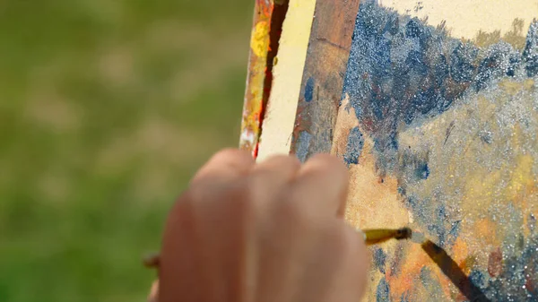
Judging by the image, how wide do you think the paintbrush located at 368,241 is? Give it in millimetres. Return JSON.
Answer: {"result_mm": 7}
Give me the range from the camera to the paintbrush located at 368,241. Give it in millimetres. Return JSON.
Answer: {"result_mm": 415}
